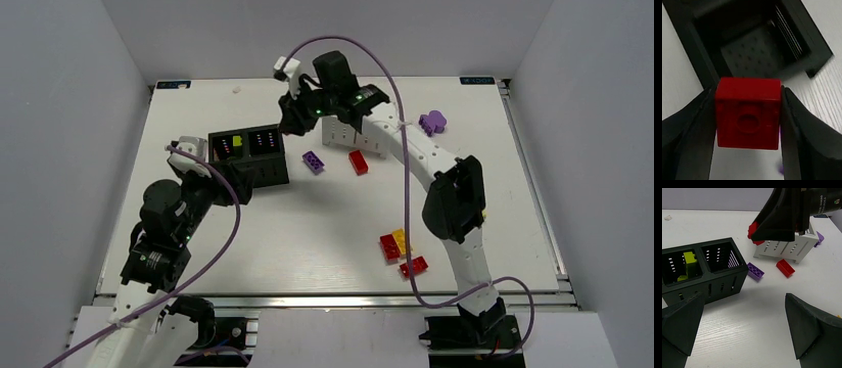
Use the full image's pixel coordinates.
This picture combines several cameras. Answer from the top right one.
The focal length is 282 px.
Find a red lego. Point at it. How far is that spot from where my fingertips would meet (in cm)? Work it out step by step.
Where the fingertips would meet: at (749, 93), depth ≈ 14.9 cm
Red lego: at (748, 112), depth ≈ 13.6 cm
Ahead = object depth - fingertip depth = 13.6 - 14.9 = -1.3 cm
Right of the fingertips ≈ 0.0 cm
Down from the fingertips ≈ 0.8 cm
Straight-line distance = √(ahead² + right² + down²) = √((-1.3)² + 0.0² + 0.8²) = 1.5 cm
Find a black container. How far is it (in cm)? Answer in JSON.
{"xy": [736, 23], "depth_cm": 29.8}
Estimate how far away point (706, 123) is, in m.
0.111
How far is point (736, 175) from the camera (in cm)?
33.9
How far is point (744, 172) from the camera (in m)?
0.339
